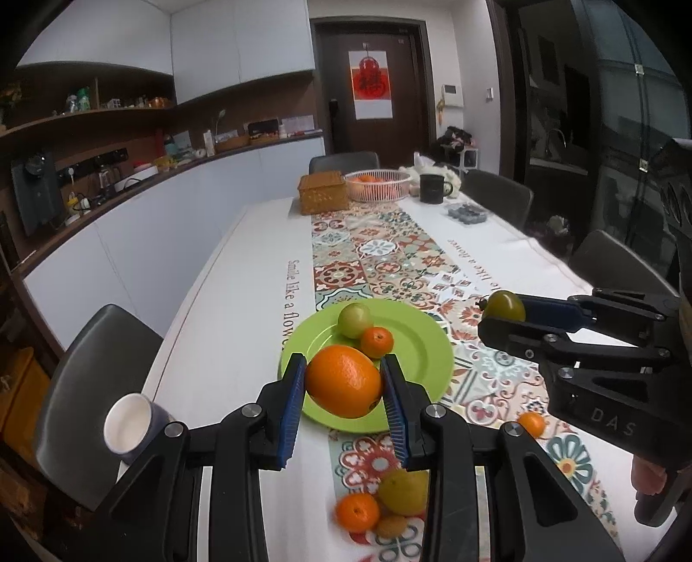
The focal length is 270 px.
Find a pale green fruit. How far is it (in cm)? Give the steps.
Position in the image: (355, 319)
Opposite edges: (340, 334), (367, 307)
Span in the image = √((367 − 340)² + (334 − 307)²) = 38 px
True span ≈ 5.2 cm
Depth = focal length × true span / span in the image = 270 × 5.2 / 38 = 36.9 cm
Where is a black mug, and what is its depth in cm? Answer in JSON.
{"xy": [434, 187], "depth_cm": 81.5}
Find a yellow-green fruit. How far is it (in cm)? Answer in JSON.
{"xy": [405, 491], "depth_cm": 16.9}
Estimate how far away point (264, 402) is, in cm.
8.7
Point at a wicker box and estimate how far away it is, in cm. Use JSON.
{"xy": [322, 192], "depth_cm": 81.5}
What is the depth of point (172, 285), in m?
1.165
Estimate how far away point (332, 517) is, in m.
0.187
